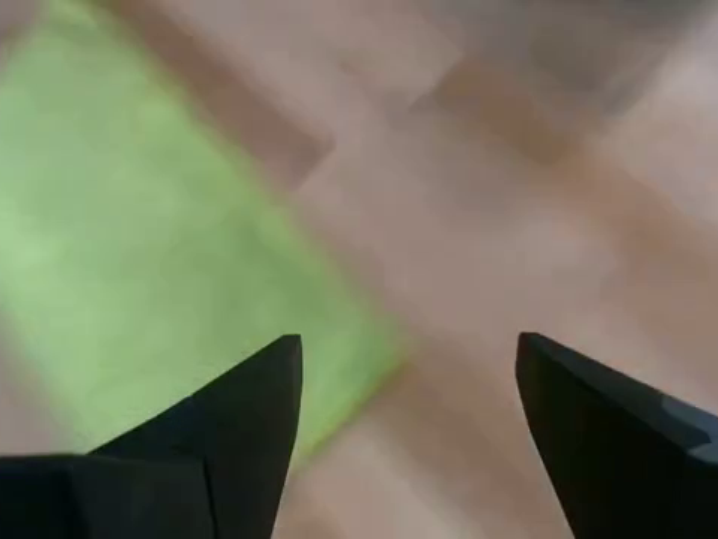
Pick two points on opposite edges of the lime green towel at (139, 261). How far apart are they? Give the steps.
Real span ≈ 16.2 cm
Endpoints: (20, 363), (250, 167)
Span in pixels = √((250 - 20)² + (363 - 167)²) = 302 px
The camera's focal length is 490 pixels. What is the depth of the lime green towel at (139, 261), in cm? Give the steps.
Depth = focal length · real span / span in pixels = 490 · 16.2 / 302 = 26.3 cm
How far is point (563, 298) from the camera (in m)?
0.207
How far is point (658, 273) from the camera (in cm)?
20.1
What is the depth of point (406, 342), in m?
0.217
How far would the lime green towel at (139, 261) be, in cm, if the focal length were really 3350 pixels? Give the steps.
Depth = focal length · real span / span in pixels = 3350 · 16.2 / 302 = 179.7 cm
